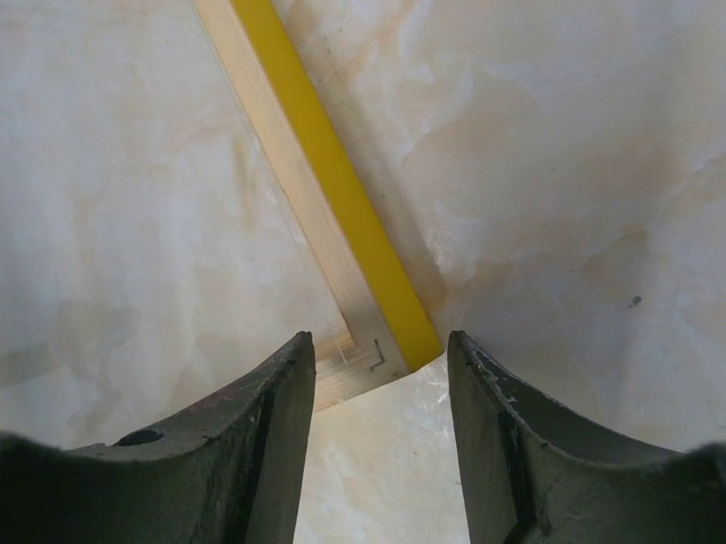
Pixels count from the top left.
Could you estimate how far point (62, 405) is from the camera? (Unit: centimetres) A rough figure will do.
32 cm.
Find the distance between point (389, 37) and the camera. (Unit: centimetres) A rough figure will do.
14 cm.
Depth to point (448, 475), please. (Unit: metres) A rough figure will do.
0.16 m.
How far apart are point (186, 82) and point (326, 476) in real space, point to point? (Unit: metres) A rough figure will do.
0.17 m.
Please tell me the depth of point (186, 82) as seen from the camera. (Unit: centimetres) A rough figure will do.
20 cm.
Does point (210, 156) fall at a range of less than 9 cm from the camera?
No.
